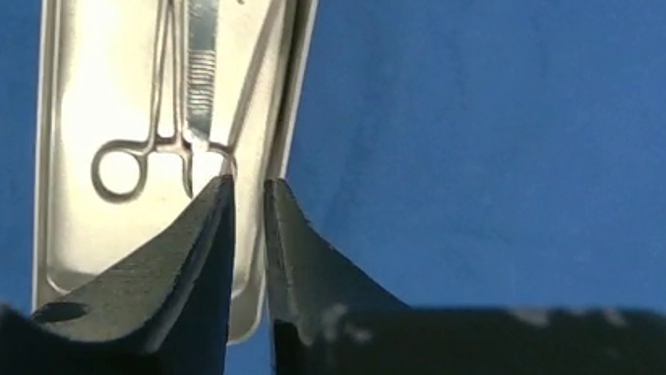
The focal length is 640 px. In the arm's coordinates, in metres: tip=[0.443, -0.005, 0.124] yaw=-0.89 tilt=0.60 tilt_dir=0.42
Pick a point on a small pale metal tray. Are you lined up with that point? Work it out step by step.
Small pale metal tray: at (173, 60)
Spot straight below the gripper: (218, 80)
Offset right in the picture ≈ -0.017 m
Offset up in the picture ≈ 0.008 m
Picture right, in the arm's axes = (cos(yaw), sin(yaw)) = (cos(-0.89), sin(-0.89)) = (0.629, -0.777)
Picture up, in the arm's axes = (-sin(yaw), cos(yaw)) = (0.777, 0.629)
Move = offset right · picture right + offset up · picture up = -0.017 · (0.629, -0.777) + 0.008 · (0.777, 0.629) = (-0.004, 0.018) m
Target = tip + move = (0.443, -0.005) + (-0.004, 0.018) = (0.439, 0.013) m
Distance to move = √((-0.004)² + 0.018²) = 0.018 m
Lined up (within 0.02 m)? 0.018 < 0.02, so yes
